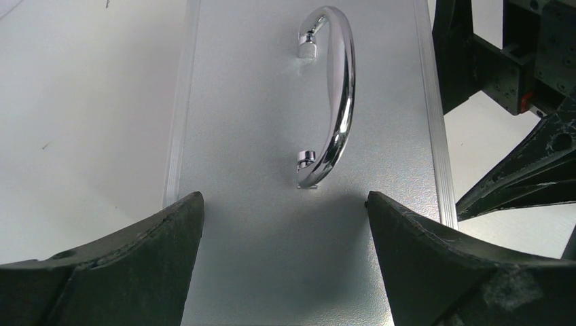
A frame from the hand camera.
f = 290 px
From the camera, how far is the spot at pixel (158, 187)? 31.7 cm
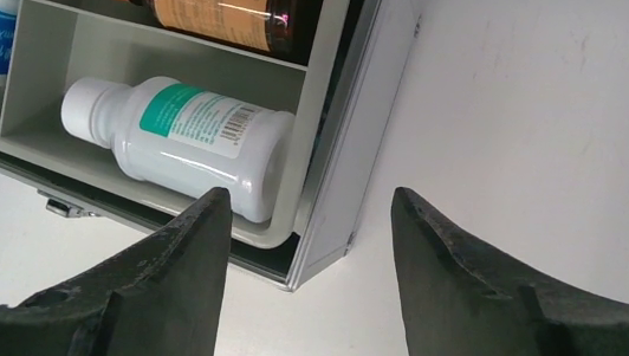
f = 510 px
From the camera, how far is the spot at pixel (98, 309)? 6.7 cm
